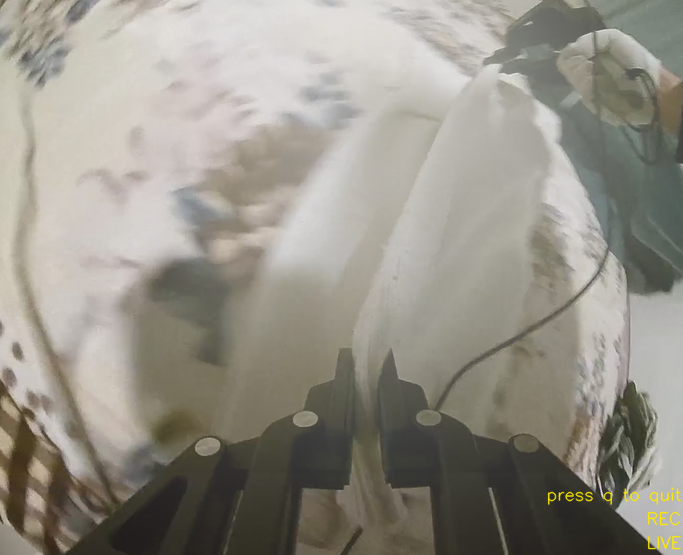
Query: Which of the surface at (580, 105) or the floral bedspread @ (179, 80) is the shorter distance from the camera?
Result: The floral bedspread @ (179, 80).
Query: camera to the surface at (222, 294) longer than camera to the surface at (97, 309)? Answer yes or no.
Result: Yes.
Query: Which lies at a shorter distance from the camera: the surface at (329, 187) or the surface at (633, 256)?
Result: The surface at (329, 187).
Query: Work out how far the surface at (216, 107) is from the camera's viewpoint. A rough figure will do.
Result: 18 cm.
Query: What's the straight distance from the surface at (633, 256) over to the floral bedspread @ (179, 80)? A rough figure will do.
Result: 107 cm.
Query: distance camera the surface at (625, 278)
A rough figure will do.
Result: 68 cm.
